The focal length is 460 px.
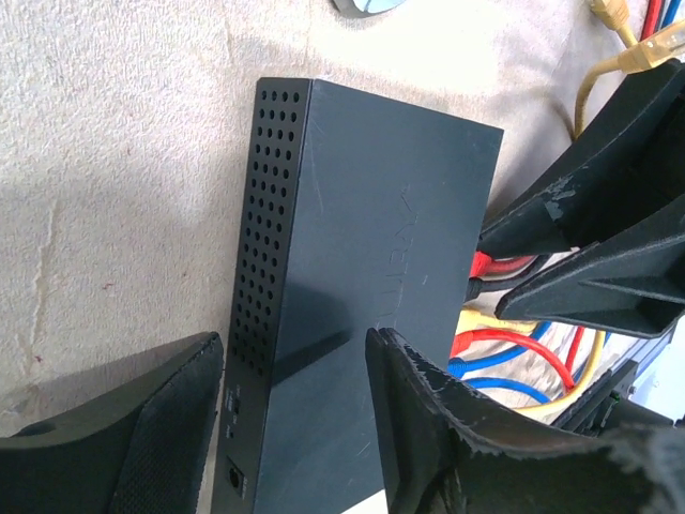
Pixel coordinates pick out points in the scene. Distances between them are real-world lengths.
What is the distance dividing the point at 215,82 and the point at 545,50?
188 millimetres

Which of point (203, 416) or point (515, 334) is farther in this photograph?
point (515, 334)

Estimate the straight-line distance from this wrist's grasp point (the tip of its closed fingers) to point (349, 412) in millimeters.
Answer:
40

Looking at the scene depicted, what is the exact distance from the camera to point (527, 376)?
35.6 centimetres

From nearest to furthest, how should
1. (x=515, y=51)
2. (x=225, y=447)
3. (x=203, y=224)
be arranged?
1. (x=203, y=224)
2. (x=225, y=447)
3. (x=515, y=51)

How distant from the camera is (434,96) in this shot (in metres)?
0.189

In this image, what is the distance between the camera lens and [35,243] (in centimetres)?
10.5

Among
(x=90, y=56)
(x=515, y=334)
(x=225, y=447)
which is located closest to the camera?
(x=90, y=56)

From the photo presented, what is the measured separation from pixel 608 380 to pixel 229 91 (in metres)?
0.545

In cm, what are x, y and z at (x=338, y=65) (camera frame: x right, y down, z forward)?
(-0.1, -6.3, 15.1)

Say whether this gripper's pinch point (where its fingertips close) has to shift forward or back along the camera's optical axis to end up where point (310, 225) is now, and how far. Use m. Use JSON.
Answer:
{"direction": "back", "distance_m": 0.018}

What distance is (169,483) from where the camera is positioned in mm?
79

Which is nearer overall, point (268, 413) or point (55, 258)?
point (55, 258)

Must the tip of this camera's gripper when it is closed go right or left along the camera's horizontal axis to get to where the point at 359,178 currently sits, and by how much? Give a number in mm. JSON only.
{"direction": "right", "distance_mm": 18}

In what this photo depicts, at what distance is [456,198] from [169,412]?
13.1 centimetres

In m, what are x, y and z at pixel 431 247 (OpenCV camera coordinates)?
(0.033, -0.003, 0.174)

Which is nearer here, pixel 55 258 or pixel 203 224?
pixel 55 258

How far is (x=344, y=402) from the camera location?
0.164 m

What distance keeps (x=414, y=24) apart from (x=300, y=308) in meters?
0.113

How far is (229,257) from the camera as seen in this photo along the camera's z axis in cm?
14.3

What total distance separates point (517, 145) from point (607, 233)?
0.212 feet

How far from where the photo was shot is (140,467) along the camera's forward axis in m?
0.064

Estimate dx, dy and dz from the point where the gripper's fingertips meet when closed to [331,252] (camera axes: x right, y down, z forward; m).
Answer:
(0.010, -0.027, -0.009)

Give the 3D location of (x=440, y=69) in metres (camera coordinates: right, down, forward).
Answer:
(0.039, -0.075, 0.186)

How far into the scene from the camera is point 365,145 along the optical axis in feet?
0.445

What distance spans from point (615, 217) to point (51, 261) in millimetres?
245

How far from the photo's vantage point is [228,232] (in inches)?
5.55
